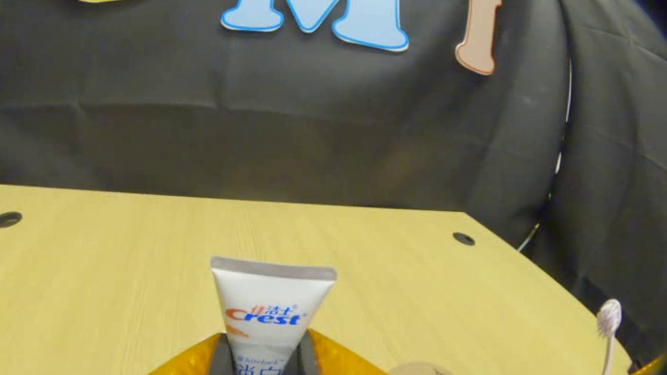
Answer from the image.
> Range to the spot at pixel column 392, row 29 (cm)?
53.4 centimetres
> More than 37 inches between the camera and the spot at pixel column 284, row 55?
No
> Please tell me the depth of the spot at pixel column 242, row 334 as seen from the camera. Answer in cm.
9.7 centimetres
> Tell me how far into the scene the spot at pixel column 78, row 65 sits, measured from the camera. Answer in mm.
362 millimetres
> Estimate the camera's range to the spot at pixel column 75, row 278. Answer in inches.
9.1 inches
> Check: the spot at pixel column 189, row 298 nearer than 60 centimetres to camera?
Yes
